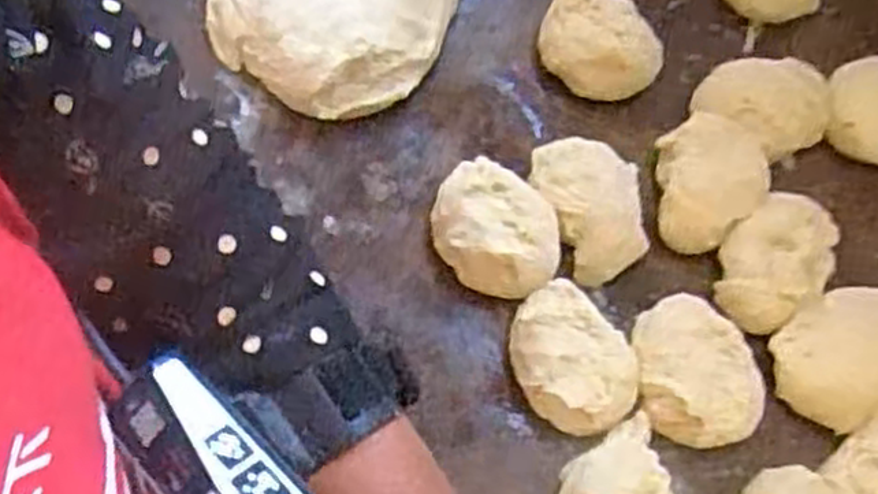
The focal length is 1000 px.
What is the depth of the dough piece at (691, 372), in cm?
59.1
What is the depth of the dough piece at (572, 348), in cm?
59.7
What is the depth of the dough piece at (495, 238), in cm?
62.8
